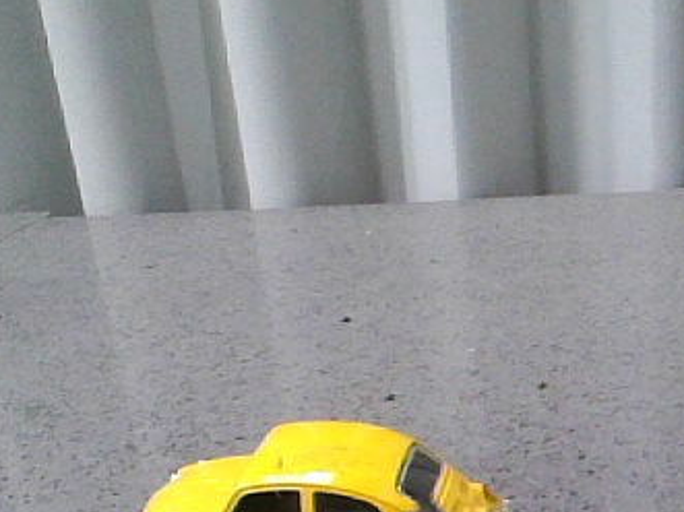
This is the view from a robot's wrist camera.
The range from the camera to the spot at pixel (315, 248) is 60.5 cm.
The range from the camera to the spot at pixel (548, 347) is 42.3 cm.
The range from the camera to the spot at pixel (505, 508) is 28.7 cm.
